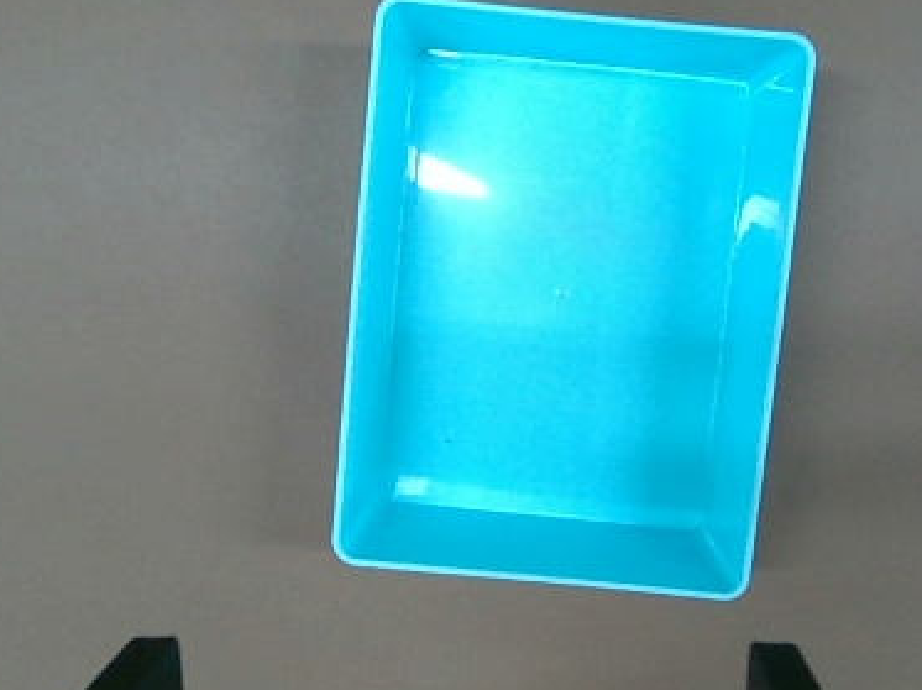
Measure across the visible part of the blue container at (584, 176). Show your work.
Actual size ~ 24.8 cm
Edges: (354, 277), (780, 318)
Apparent size = sqrt((780 - 354)**2 + (318 - 277)**2) = 428 px
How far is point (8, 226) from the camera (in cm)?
62.8
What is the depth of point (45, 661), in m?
0.66
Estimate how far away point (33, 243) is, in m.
0.63
